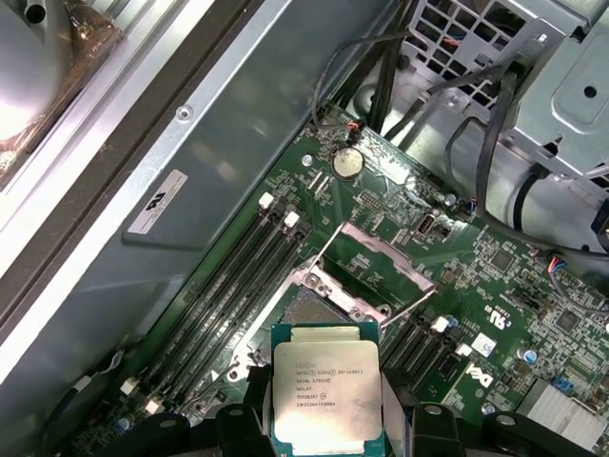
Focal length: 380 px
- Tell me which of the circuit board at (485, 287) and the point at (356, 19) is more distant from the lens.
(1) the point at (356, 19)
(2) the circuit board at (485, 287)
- 2
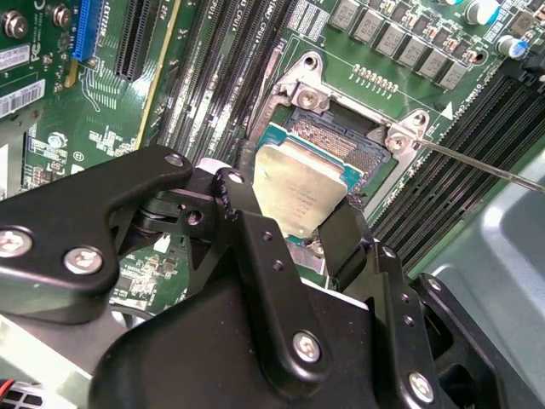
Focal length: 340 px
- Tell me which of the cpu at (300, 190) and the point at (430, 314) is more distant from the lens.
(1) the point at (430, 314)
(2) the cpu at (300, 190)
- 2
